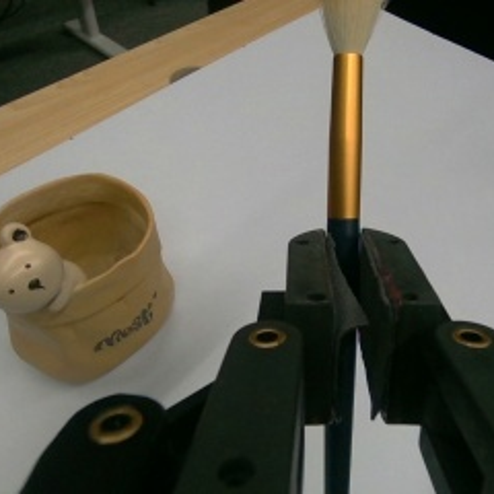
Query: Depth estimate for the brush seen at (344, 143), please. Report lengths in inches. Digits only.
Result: 4.0
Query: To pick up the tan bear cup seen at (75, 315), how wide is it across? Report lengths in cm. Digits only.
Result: 9.4
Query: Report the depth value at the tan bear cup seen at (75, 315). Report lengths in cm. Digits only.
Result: 19.2
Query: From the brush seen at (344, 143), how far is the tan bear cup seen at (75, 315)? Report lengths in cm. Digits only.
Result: 14.9
